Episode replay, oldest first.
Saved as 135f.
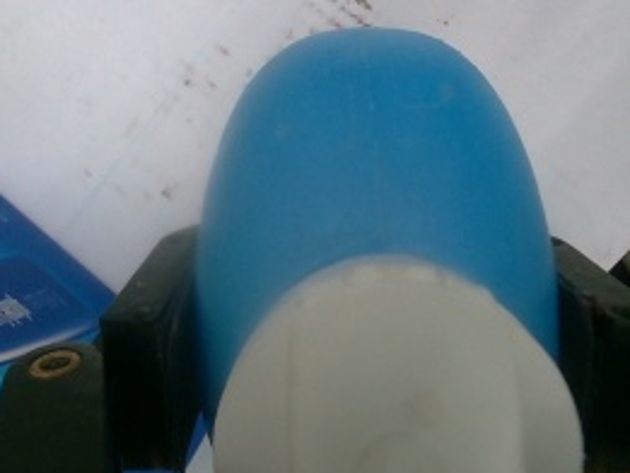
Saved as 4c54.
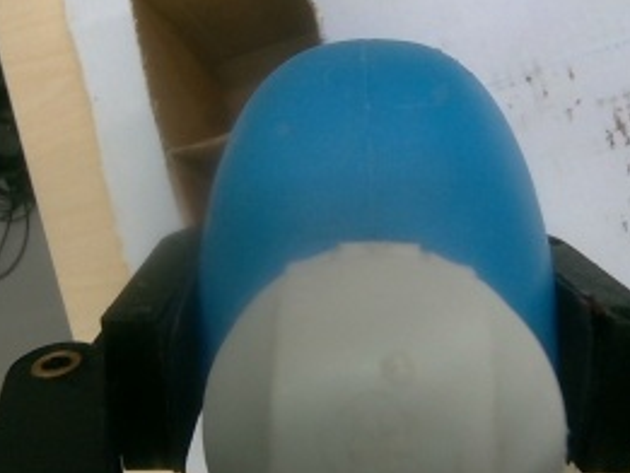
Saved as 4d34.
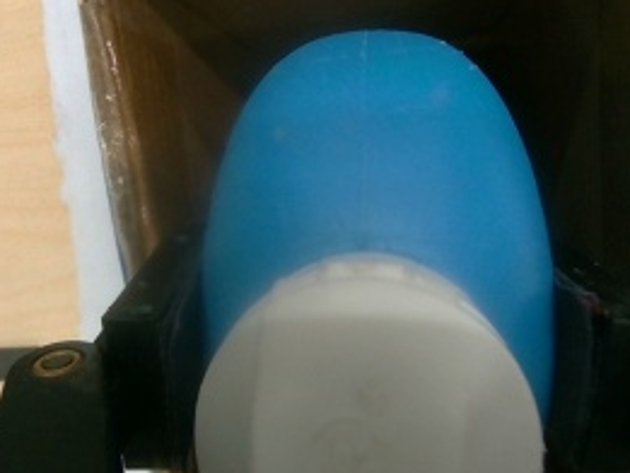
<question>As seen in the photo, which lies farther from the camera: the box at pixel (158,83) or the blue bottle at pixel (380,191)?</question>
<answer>the box</answer>
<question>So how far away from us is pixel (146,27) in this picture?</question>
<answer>10.7 centimetres</answer>
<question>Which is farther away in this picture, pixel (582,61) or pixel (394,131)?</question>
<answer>pixel (582,61)</answer>
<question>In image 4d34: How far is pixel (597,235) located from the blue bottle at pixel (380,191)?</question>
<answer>5.0 centimetres</answer>
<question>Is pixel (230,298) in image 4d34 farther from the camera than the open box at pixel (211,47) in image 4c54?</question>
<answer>no</answer>
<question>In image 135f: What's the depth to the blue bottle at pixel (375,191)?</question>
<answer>7.0 centimetres</answer>
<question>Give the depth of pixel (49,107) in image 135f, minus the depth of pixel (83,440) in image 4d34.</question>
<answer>29.3 centimetres</answer>
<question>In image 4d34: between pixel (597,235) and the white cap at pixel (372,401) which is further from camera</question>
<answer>pixel (597,235)</answer>
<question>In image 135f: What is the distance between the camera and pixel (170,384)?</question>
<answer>7.3 centimetres</answer>
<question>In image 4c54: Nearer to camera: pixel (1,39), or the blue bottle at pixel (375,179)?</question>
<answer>the blue bottle at pixel (375,179)</answer>
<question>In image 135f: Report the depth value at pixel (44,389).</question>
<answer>6.4 centimetres</answer>
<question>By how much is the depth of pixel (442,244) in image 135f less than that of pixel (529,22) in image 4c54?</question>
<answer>33.5 centimetres</answer>
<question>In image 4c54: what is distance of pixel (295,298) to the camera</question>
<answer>6.1 centimetres</answer>
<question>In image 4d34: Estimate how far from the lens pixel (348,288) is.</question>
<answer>6.1 centimetres</answer>
